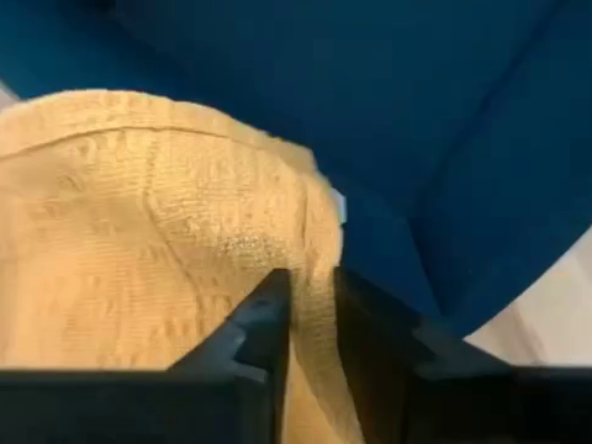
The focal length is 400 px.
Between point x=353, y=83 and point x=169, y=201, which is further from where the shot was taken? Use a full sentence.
Of the two, point x=169, y=201 and point x=353, y=83, the farther is point x=353, y=83.

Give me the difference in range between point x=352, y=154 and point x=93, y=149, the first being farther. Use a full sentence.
The extra depth of point x=352, y=154 over point x=93, y=149 is 11.2 cm.

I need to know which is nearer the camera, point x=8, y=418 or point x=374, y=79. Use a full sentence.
Between point x=8, y=418 and point x=374, y=79, the one that comes first in depth is point x=8, y=418.

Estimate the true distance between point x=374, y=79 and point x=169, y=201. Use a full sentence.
The segment joining point x=374, y=79 and point x=169, y=201 has a length of 16.2 cm.

